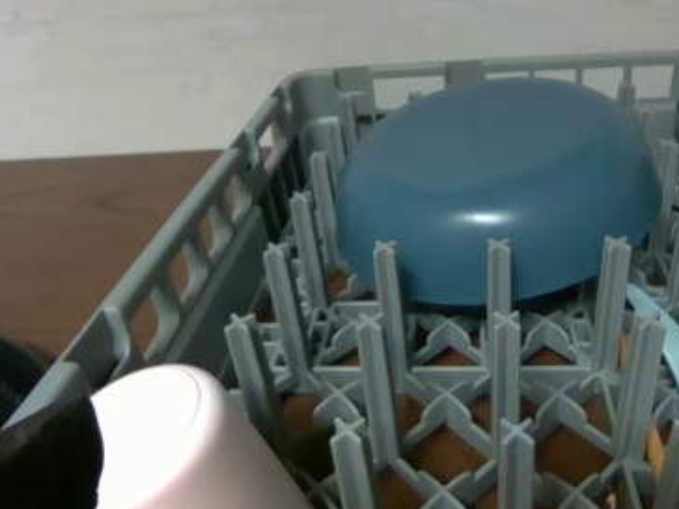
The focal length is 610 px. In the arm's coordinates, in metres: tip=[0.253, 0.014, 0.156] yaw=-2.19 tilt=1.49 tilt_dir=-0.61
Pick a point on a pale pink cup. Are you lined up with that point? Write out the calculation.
Pale pink cup: at (200, 495)
Spot straight below the gripper: below the picture
Gap right in the picture ~ -0.068 m
Gap up in the picture ~ 0.045 m
Picture right, in the arm's axes = (cos(yaw), sin(yaw)) = (cos(-2.19), sin(-2.19)) = (-0.580, -0.814)
Picture up, in the arm's axes = (-sin(yaw), cos(yaw)) = (0.814, -0.580)
Move = gap right * picture right + gap up * picture up = -0.068 * (-0.580, -0.814) + 0.045 * (0.814, -0.580) = (0.076, 0.029) m
Goal = tip + move = (0.253, 0.014) + (0.076, 0.029) = (0.329, 0.043) m
Length of the move = sqrt(0.076**2 + 0.029**2) = 0.081 m
Lined up (within 0.02 m)? 0.081 >= 0.02, so no
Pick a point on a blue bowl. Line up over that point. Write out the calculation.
Blue bowl: at (512, 161)
Spot straight below the gripper: below the picture
Gap right in the picture ~ 0.045 m
Gap up in the picture ~ 0.226 m
Picture right, in the arm's axes = (cos(yaw), sin(yaw)) = (cos(-2.19), sin(-2.19)) = (-0.580, -0.814)
Picture up, in the arm's axes = (-sin(yaw), cos(yaw)) = (0.814, -0.580)
Move = gap right * picture right + gap up * picture up = 0.045 * (-0.580, -0.814) + 0.226 * (0.814, -0.580) = (0.158, -0.168) m
Goal = tip + move = (0.253, 0.014) + (0.158, -0.168) = (0.411, -0.154) m
Length of the move = sqrt(0.158**2 + (-0.168)**2) = 0.231 m
Already lined up (within 0.02 m)? 0.231 >= 0.02, so no
